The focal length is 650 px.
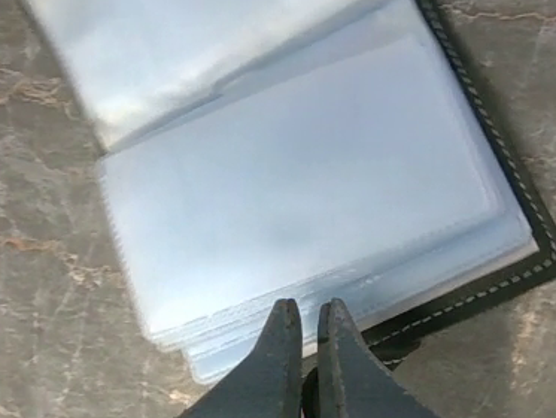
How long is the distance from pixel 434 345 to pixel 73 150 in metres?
0.12

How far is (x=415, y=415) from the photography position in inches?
3.16

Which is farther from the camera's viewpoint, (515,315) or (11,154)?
(11,154)

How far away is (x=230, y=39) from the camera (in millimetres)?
182

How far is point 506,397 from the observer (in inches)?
6.57

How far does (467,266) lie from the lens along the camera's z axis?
16.3 centimetres

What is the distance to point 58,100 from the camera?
20.3cm

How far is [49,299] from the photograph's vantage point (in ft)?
0.67

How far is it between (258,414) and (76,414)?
0.14 m

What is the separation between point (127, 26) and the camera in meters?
0.19

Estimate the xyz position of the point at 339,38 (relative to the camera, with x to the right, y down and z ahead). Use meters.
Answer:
(0.017, -0.046, 0.175)

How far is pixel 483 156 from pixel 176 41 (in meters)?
0.09

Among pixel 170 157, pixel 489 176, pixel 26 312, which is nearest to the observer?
pixel 489 176

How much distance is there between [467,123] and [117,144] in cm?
10.0

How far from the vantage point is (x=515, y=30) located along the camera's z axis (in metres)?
0.17

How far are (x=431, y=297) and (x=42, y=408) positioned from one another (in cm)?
12.8

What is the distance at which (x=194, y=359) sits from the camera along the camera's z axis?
0.18 m

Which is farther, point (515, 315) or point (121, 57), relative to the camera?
point (121, 57)

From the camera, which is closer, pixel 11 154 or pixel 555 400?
pixel 555 400

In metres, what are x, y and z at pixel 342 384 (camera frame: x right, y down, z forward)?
(0.009, 0.026, 0.092)

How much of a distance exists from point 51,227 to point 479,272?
0.13 meters

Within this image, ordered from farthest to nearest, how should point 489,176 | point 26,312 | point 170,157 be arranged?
point 26,312
point 170,157
point 489,176

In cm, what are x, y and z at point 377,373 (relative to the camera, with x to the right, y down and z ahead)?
(1.6, 2.5, 9.7)
